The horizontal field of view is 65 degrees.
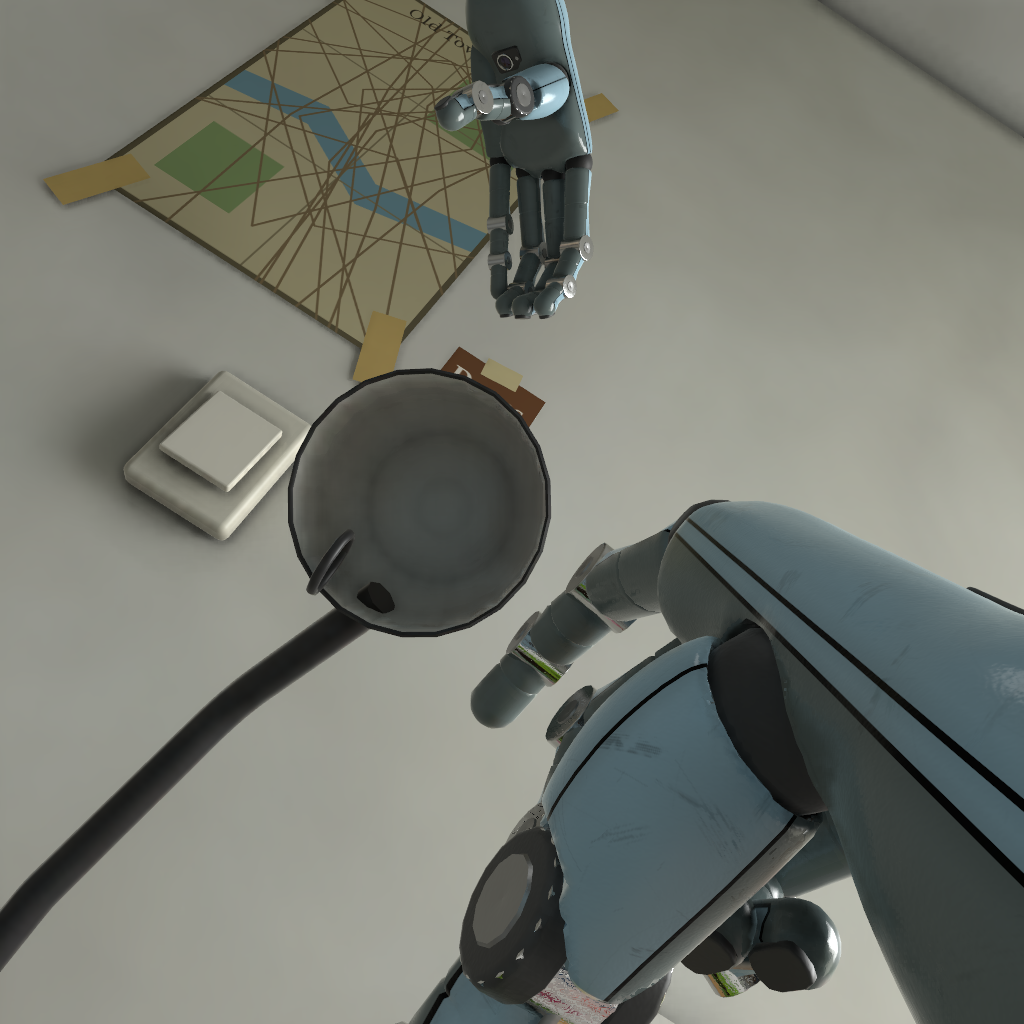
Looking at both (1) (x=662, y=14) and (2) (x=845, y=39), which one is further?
(2) (x=845, y=39)

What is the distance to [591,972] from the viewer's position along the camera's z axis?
0.348 feet

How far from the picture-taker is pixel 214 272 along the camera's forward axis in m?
0.666

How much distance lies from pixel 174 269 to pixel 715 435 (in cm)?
48.9

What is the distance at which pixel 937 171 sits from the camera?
1.072 m

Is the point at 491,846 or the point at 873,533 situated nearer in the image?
the point at 491,846

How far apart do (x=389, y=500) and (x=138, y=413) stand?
1.131ft

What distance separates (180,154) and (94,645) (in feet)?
1.443

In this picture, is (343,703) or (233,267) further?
(233,267)

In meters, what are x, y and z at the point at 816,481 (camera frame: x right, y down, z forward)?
(0.288, -0.029, 0.766)

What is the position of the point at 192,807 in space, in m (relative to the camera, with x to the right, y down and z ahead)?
(-0.195, 0.180, 0.494)

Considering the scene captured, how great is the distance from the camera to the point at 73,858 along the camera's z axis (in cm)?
31.2

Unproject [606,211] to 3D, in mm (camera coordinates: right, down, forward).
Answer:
(98, -313, 842)

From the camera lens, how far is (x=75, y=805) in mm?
477

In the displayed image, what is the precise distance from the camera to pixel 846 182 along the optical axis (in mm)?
997

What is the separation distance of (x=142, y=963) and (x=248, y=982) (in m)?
0.059

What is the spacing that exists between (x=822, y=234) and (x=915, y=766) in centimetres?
98.8

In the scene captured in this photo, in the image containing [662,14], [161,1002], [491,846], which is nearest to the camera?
[161,1002]

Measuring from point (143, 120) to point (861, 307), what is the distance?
746 millimetres

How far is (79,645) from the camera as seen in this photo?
51.5 cm

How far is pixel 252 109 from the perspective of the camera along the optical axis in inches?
29.66

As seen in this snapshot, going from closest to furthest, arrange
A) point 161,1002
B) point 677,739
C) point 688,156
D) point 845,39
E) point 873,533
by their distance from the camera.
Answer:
point 677,739
point 161,1002
point 873,533
point 688,156
point 845,39

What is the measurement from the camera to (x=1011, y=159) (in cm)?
114.5
